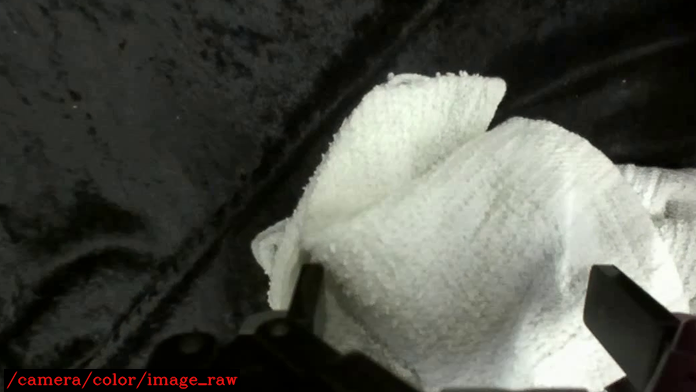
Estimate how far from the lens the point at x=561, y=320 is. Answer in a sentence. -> The distance from the camera to the point at x=561, y=320 comes out to 15.7 cm.
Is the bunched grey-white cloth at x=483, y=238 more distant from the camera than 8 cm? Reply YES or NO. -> YES.
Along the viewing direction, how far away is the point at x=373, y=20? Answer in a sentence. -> From the viewpoint of this photo, the point at x=373, y=20 is 18.6 cm away.
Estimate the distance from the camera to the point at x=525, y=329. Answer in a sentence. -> The range from the camera to the point at x=525, y=329 is 15.5 cm.
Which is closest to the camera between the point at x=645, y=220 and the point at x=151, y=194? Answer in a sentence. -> In the depth comparison of the point at x=645, y=220 and the point at x=151, y=194, the closer one is the point at x=645, y=220.
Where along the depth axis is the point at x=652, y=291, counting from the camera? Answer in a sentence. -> The camera is separated from the point at x=652, y=291 by 16.2 cm.
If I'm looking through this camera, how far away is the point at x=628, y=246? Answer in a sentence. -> The point at x=628, y=246 has a depth from the camera of 16.2 cm.
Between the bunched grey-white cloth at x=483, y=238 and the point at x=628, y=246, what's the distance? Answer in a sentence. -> distance from the bunched grey-white cloth at x=483, y=238 to the point at x=628, y=246 is roughly 5.2 cm
